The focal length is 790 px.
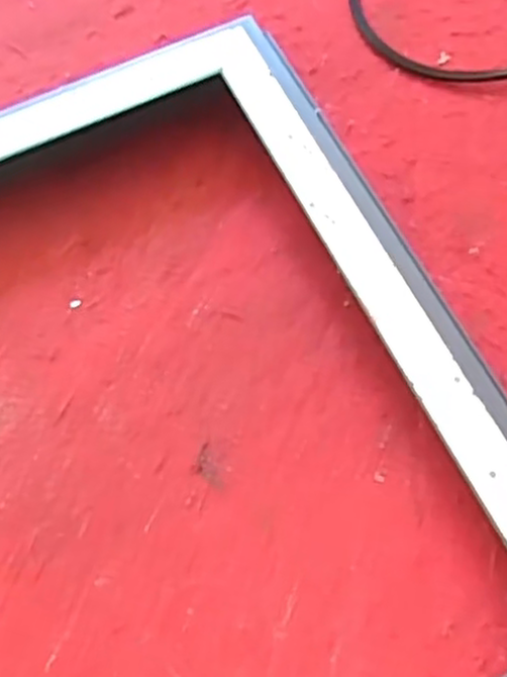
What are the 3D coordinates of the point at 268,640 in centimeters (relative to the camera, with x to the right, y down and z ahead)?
(0.9, 18.3, 50.3)

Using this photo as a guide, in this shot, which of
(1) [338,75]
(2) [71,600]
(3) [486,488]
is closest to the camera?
(3) [486,488]

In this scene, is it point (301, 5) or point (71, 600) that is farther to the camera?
point (301, 5)

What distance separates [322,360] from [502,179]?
21.5 cm

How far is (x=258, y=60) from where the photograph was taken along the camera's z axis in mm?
598

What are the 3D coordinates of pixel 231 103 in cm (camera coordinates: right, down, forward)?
(-1.7, -18.5, 60.5)

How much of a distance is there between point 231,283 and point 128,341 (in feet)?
0.288

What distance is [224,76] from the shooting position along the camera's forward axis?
595mm

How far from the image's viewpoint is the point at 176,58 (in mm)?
598

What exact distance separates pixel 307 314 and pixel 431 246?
0.113 m

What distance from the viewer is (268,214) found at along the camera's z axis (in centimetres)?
62.4

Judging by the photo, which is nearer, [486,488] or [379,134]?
[486,488]

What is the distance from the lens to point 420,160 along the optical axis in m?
0.629

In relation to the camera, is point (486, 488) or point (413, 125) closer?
point (486, 488)

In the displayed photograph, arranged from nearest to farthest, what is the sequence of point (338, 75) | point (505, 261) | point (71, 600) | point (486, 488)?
point (486, 488), point (71, 600), point (505, 261), point (338, 75)

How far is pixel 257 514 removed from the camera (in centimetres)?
53.2

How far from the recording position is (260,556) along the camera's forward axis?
0.522m

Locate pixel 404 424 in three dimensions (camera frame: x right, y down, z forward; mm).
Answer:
(103, 58, 541)

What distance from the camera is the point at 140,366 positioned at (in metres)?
0.576

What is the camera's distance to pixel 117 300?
59.8cm

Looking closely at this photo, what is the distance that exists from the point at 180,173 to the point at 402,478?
29.2cm

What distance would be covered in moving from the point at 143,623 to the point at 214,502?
0.084 meters

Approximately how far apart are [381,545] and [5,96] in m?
0.487
